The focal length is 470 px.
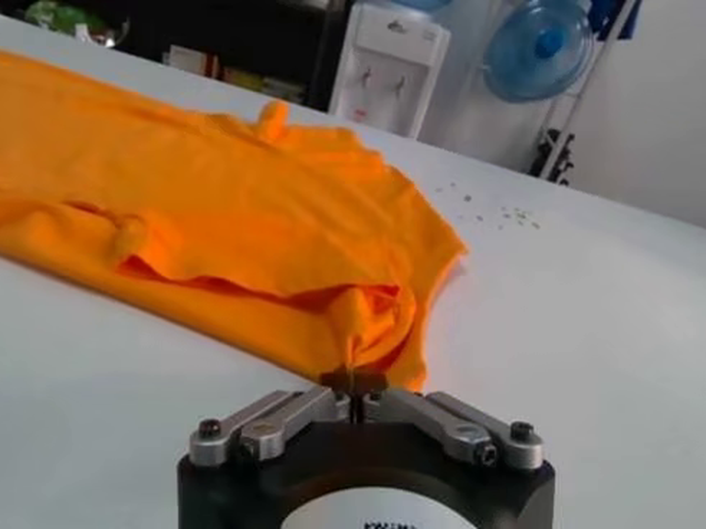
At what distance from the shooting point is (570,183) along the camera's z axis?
1.93 meters

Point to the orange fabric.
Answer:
[358, 334]

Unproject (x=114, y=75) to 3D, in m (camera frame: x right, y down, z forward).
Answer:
(-0.249, -0.197, 0.476)

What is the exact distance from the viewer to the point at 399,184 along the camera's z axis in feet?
1.34

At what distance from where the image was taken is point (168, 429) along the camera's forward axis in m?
0.18

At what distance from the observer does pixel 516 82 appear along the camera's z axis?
4.761 feet

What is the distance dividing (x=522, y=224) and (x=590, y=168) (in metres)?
1.69

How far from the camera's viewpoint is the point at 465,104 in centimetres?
181.2

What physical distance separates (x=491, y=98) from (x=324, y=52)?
67.4 centimetres

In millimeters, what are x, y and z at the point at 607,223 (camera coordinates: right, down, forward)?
(254, -41, 484)

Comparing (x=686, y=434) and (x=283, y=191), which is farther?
(x=283, y=191)

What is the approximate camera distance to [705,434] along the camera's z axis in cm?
25.7

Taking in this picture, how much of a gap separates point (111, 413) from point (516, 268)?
0.29 m

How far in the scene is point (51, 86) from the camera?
38.5 centimetres

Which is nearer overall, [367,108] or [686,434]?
[686,434]

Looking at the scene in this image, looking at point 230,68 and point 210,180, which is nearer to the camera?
point 210,180

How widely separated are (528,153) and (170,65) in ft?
4.63

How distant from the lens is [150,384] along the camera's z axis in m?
0.19
